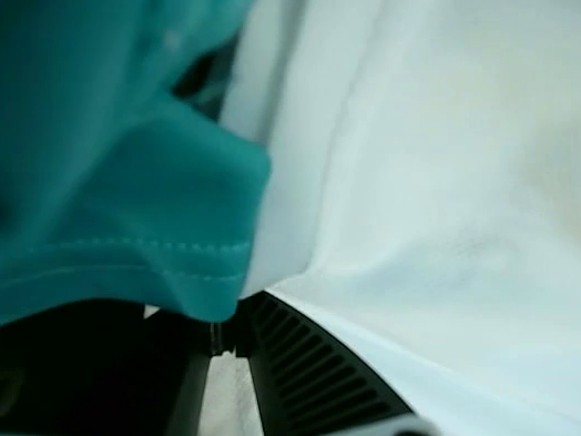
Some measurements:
> what is distance of the spot at pixel column 333, row 354 to the camera
Answer in m. Return JSON.
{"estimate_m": 0.101}
> Which one is less deep in the scene, the spot at pixel column 376, row 231 or the spot at pixel column 316, row 408? Return JSON.
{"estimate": "spot at pixel column 316, row 408"}
> the depth at the spot at pixel column 303, row 346 (m)? Return JSON.
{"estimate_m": 0.104}
